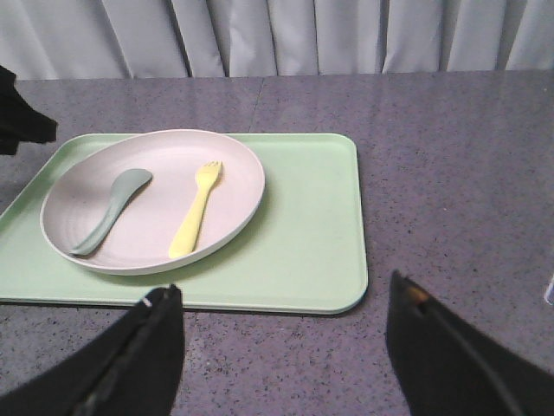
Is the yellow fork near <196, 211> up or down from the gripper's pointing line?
down
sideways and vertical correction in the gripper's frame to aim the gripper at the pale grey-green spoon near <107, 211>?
17.8 cm to the left, 9.9 cm down
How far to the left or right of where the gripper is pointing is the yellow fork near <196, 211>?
8.6 cm to the left
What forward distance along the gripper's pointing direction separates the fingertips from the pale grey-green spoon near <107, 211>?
~31.3 cm
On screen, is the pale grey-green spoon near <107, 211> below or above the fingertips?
above
